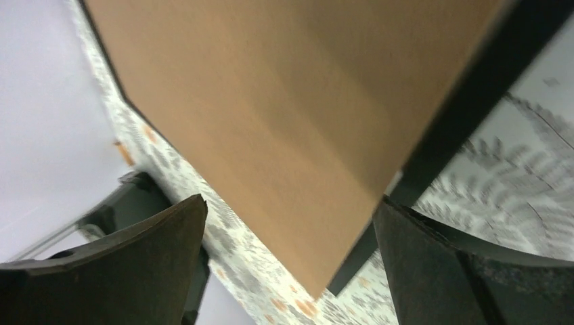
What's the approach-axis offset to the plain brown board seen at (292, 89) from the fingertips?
86 millimeters
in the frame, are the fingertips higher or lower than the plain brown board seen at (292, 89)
lower
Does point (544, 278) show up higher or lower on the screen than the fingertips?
lower
